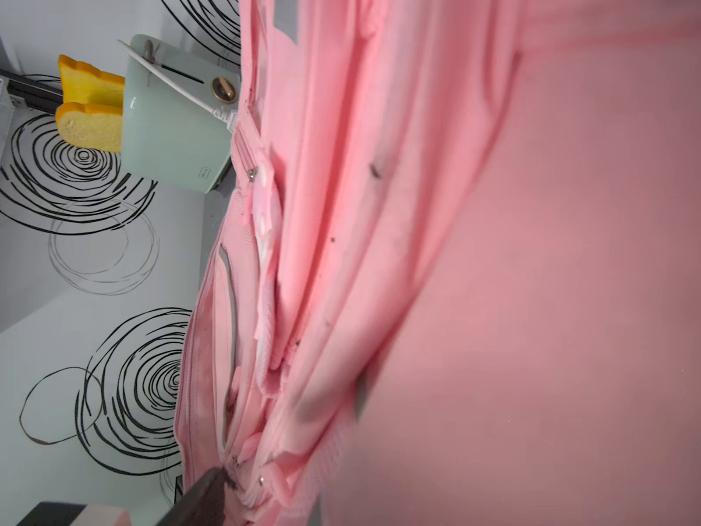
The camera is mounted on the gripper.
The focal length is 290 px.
How far is point column 114, row 218 from where the picture was taken? Answer in centimeters. A rough figure will do.
about 57 centimetres
Depth estimate for point column 117, row 27, please. Answer in centimeters. A rough figure will do.
about 49 centimetres
How do point column 177, row 211 and point column 53, row 440 compare, which is closer to the camera?
point column 53, row 440
How far from point column 26, row 200 is point column 36, row 79? Answer in centimeters. A rough figure will do.
about 22 centimetres
Tell me how far into the scene point column 26, row 200 sits, measured from the camera. Answer in centimeters. A rough figure will do.
about 50 centimetres
